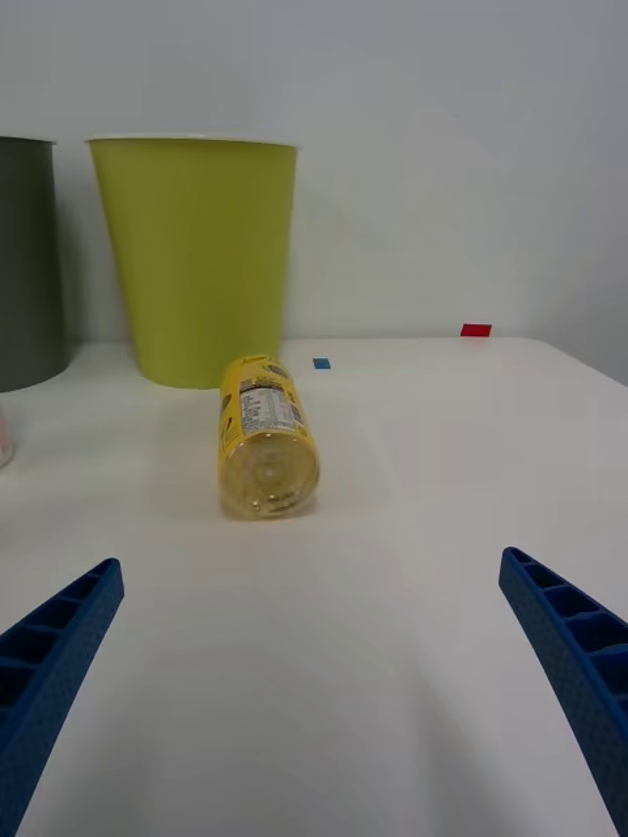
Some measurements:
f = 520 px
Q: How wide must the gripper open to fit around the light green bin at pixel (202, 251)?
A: ~17.1 centimetres.
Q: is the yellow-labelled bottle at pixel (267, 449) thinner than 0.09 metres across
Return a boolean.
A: True
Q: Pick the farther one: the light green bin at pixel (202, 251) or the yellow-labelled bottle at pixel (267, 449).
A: The light green bin.
